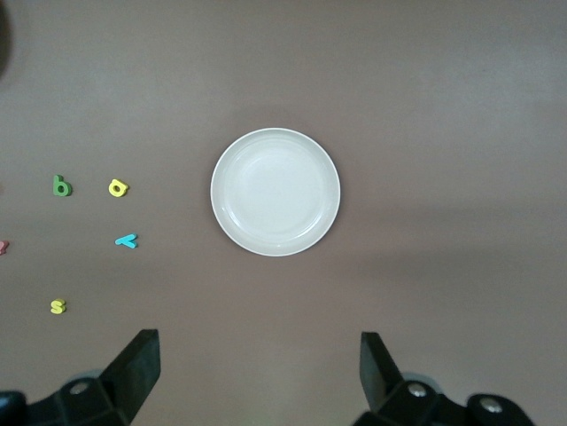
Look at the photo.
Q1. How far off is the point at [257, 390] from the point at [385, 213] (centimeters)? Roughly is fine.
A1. 40 cm

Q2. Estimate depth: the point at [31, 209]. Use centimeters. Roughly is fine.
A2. 56 cm

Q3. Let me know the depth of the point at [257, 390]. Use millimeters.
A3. 626 mm

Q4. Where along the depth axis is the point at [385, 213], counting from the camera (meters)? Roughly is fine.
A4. 0.55 m

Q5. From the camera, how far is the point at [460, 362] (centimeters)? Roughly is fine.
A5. 61 cm

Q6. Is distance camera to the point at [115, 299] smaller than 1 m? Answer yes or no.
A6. yes

